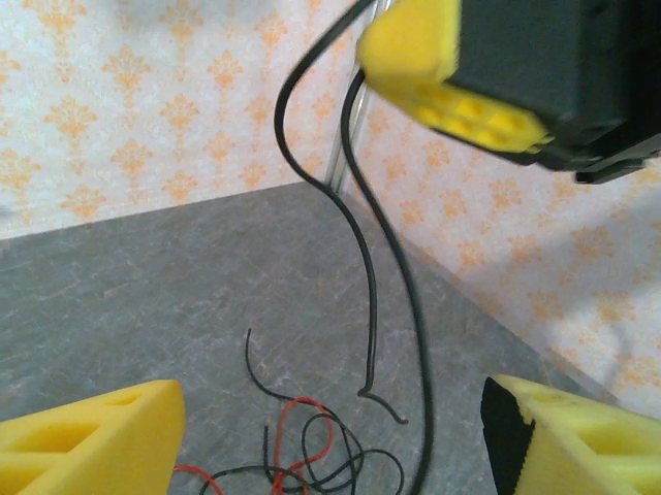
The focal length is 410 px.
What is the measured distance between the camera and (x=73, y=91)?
49.5cm

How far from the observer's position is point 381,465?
0.409 m

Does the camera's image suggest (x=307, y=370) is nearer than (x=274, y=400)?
No

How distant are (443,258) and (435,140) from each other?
0.707ft

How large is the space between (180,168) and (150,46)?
0.610ft

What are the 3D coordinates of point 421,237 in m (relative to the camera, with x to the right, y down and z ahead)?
(0.186, -0.021, 0.786)

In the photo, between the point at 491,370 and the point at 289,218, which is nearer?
the point at 491,370

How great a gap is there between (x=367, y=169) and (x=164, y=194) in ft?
1.316

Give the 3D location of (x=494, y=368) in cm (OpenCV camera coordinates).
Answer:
(23.0, 16.4, 55.1)

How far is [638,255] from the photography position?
52.6 cm

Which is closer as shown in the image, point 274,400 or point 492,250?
point 274,400

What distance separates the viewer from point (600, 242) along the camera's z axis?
55.5cm

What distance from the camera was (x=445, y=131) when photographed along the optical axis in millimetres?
149

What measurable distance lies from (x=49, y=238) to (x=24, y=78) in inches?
8.21

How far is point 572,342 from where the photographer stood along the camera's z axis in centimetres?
61.8

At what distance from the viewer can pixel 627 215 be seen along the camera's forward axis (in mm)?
523

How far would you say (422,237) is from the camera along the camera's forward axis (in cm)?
78.4
